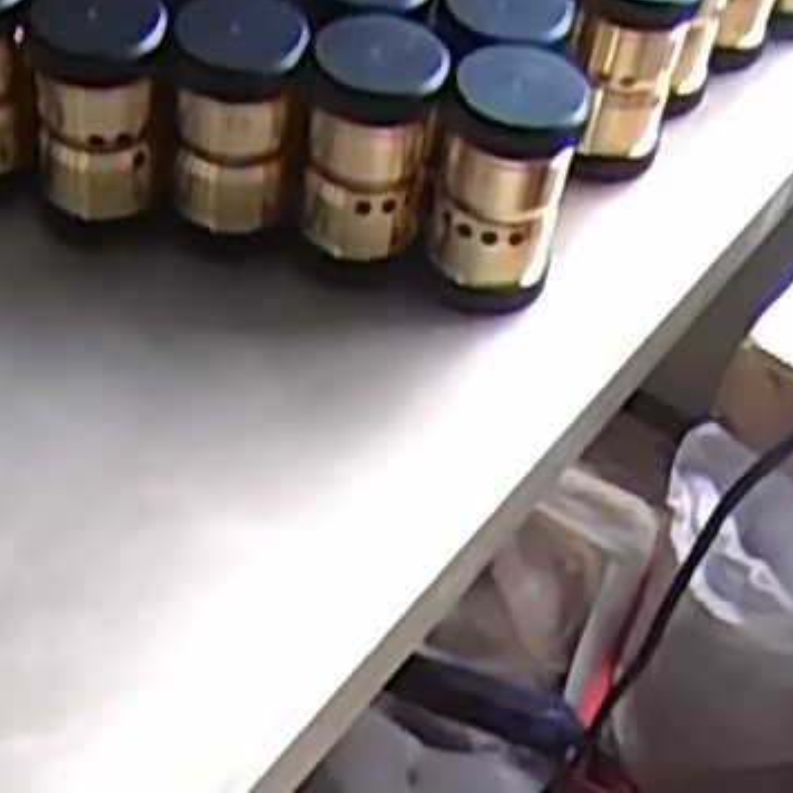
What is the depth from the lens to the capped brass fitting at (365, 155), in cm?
52.5
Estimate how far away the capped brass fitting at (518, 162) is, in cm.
51.8
